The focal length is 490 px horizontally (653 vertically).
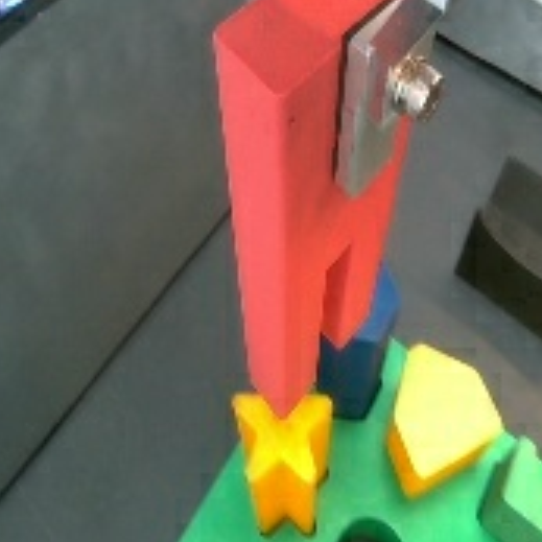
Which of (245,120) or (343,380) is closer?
(245,120)

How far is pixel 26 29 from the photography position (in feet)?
1.30

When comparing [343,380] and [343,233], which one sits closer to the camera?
[343,233]

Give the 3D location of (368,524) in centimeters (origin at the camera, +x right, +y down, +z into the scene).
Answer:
(6.9, 13.4, 35.2)

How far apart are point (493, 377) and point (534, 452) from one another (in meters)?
0.13

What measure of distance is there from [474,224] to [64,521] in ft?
1.26

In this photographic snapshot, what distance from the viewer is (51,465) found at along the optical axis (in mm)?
419

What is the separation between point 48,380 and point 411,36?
15.58 inches

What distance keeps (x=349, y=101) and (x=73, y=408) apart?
38.6 centimetres

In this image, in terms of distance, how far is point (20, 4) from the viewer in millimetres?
412

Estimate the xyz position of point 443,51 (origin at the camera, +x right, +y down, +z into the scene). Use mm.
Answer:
(219, -209, 600)

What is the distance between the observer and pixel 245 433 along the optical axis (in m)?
0.28

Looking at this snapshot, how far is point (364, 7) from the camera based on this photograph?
0.417 feet

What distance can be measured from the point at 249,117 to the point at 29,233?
338 millimetres

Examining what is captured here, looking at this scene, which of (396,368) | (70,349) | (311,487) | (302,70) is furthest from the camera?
(70,349)

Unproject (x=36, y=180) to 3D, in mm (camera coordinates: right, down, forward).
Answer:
(-193, -57, 406)

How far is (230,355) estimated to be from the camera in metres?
0.45

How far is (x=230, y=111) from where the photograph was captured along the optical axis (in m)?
0.14

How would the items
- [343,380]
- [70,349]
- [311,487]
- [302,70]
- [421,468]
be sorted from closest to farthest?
[302,70] < [311,487] < [421,468] < [343,380] < [70,349]

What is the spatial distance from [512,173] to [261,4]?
1.416 feet

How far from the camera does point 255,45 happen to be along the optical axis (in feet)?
0.39

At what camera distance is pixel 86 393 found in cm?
44.3
